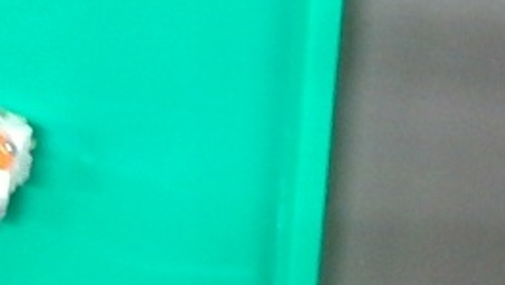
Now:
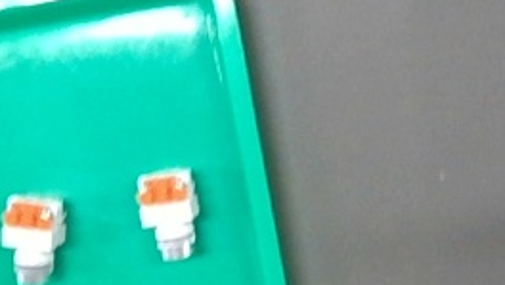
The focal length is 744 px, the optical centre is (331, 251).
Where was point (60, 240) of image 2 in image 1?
[21, 178]
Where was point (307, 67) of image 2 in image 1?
[421, 29]
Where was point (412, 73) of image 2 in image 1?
out of view
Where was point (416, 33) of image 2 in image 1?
out of view
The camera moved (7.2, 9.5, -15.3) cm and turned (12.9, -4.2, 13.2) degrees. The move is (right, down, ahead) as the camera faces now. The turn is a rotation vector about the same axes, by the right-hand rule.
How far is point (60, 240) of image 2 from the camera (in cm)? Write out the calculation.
Same point in image 1: (21, 178)
Lens distortion: small
Without the rotation = (21, 178) rotated by (-12.9, 4.2, -13.2) degrees = (90, 410)
Parallax in y = 410 − 240 = 170 px
Pixels from centre = 410 − 251 = 159 px
Depth = (focal length × move down − pixels from centre × move ahead) / parallax = (744 × 9.5 − 159 × (-15.3)) / 170 = (7068 − (-2432.7)) / 170 = 9500.7 / 170 = 55.9 cm
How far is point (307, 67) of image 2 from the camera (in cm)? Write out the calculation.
Same point in image 1: (421, 29)
Lens distortion: small
Without the rotation = (421, 29) rotated by (-12.9, 4.2, -13.2) degrees = (439, 180)
Parallax in x = 439 − 307 = 132 px
Pixels from centre = 439 − 331 = 108 px
Depth = (focal length × move right − pixels from centre × move ahead) / parallax = (744 × 7.2 − 108 × (-15.3)) / 132 = (5356.8 − (-1652.4)) / 132 = 7009.2 / 132 = 53.1 cm
